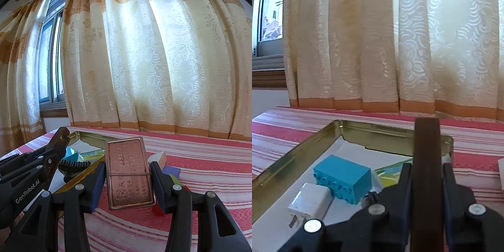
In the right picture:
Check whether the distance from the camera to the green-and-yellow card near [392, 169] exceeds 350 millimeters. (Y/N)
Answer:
N
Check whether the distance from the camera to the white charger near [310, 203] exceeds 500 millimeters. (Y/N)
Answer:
N
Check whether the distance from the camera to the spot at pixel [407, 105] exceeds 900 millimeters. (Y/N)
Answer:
N
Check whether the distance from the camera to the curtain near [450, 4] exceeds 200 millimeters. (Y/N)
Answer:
Y
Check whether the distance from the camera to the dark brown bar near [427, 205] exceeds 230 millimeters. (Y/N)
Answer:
N
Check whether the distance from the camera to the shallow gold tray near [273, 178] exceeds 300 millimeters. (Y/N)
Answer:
N
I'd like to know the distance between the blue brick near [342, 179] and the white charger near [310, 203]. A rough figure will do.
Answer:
47 millimeters
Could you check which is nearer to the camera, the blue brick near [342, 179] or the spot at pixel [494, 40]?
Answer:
The blue brick near [342, 179]
